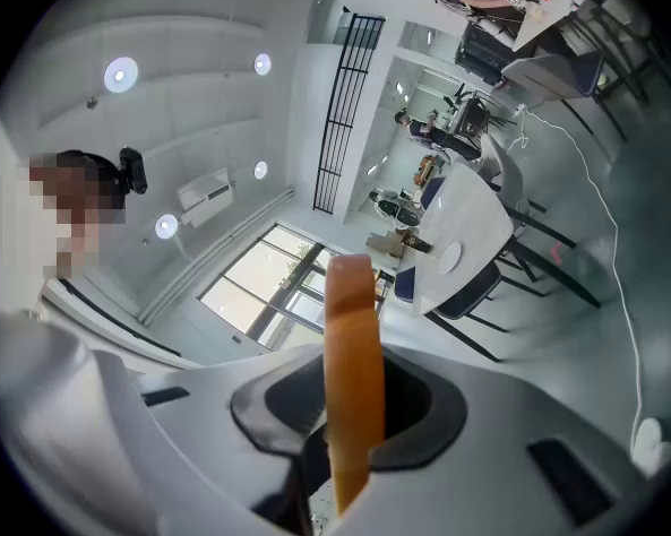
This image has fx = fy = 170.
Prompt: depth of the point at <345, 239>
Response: 5.8 m.

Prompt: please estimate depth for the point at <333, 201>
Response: 6.1 m.

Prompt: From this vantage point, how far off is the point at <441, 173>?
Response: 4.8 m.

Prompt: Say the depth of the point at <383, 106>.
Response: 3.5 m.

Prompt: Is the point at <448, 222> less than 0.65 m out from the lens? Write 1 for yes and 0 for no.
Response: 0

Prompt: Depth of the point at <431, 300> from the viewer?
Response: 0.7 m.

